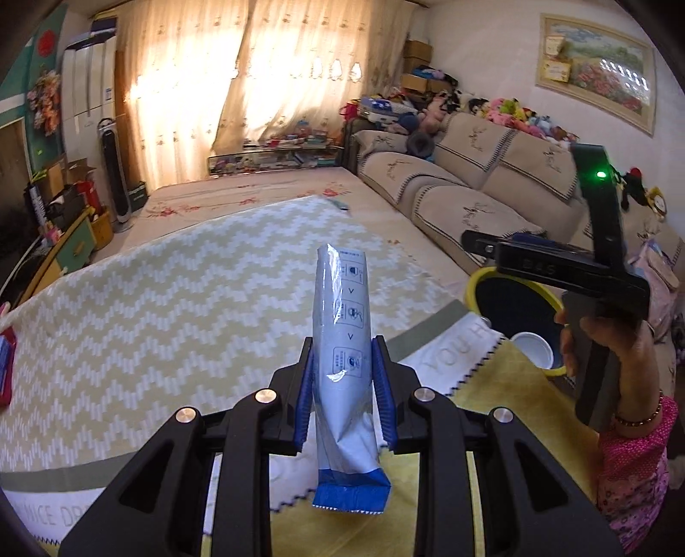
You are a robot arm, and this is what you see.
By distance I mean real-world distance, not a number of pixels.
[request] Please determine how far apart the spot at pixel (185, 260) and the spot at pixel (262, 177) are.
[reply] 78.5 inches
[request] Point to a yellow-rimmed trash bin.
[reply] (513, 296)
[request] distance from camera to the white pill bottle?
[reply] No white pill bottle in view, so I can't say.
